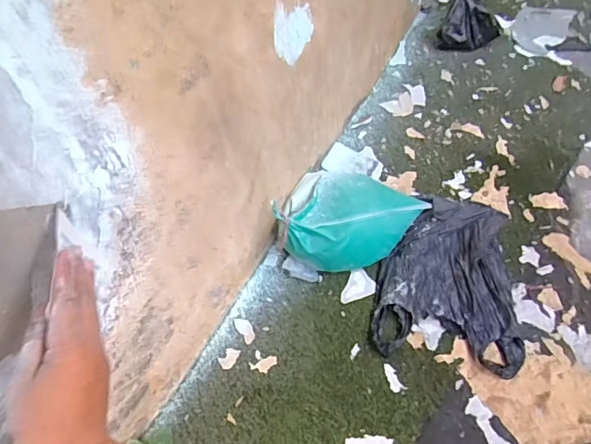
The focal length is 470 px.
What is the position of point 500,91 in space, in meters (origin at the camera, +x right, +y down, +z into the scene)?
(0.530, -0.336, 1.180)

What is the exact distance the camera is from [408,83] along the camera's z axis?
3.960 ft

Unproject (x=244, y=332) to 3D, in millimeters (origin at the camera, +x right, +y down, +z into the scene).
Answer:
(-89, 192, 833)

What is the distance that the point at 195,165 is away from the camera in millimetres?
601

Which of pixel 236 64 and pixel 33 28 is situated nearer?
pixel 33 28

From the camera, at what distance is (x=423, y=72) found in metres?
1.227

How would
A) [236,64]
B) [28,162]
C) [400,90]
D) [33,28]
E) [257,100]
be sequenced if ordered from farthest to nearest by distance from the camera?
[400,90] > [257,100] > [236,64] > [28,162] > [33,28]

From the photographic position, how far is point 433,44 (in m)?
1.291

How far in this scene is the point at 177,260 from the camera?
25.33 inches

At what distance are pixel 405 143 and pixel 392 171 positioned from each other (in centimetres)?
9.6

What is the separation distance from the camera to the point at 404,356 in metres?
0.806

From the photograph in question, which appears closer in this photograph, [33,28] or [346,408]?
[33,28]

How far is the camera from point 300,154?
89.8 centimetres

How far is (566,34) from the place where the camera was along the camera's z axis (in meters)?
1.354

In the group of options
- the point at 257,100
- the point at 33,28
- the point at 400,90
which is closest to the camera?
the point at 33,28

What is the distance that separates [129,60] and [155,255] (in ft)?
0.809

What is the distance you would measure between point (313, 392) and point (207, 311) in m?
0.219

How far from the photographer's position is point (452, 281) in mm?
869

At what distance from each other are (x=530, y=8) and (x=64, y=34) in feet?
4.867

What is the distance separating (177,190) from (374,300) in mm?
437

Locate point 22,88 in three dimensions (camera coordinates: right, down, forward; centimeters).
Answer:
(-20.8, -10.2, 36.2)

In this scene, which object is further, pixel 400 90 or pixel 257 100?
pixel 400 90

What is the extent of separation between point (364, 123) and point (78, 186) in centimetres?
78.7
